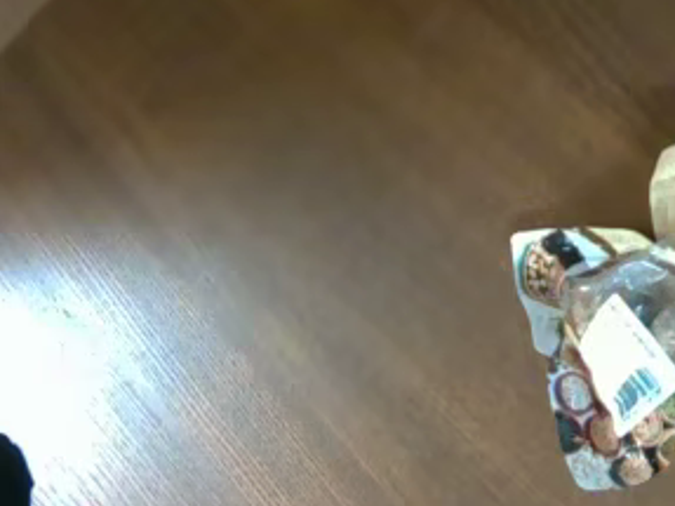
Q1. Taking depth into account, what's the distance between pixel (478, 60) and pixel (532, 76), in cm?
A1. roughly 3.3 cm

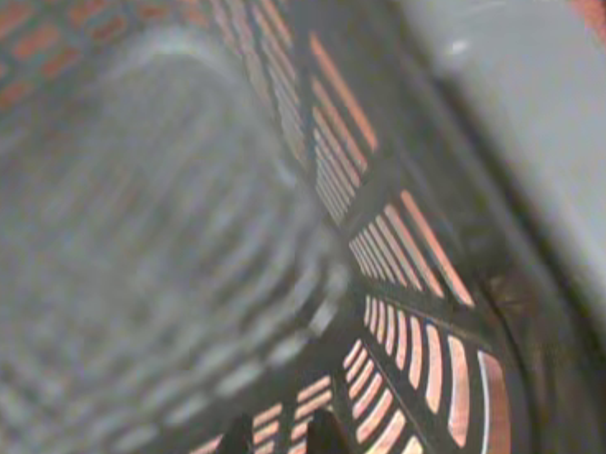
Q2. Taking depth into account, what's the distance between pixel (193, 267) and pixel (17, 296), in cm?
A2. roughly 11.6 cm

